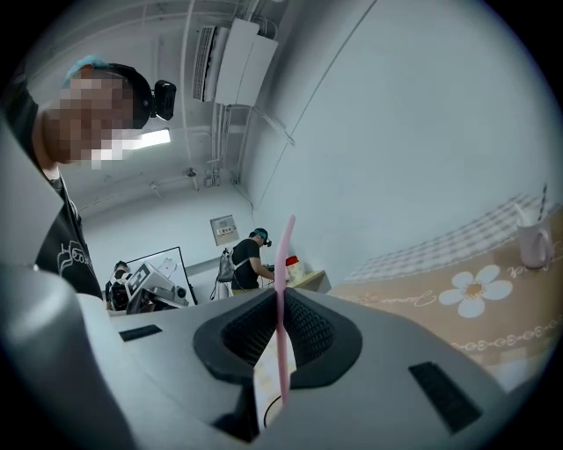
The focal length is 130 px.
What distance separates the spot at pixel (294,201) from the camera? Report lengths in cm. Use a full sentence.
In camera coordinates, the spot at pixel (294,201) has a depth of 154.7 cm.
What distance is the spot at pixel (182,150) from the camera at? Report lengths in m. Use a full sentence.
From the viewpoint of this photo, the spot at pixel (182,150) is 1.873 m away.
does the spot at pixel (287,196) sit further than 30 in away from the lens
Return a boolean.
true
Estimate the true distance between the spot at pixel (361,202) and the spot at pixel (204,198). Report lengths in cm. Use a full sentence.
The distance of the spot at pixel (361,202) from the spot at pixel (204,198) is about 280.8 cm.
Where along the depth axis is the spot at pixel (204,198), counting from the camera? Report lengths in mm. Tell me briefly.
The spot at pixel (204,198) sits 2560 mm from the camera.
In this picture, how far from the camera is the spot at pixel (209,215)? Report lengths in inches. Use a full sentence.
The spot at pixel (209,215) lies at roughly 97.6 in from the camera.
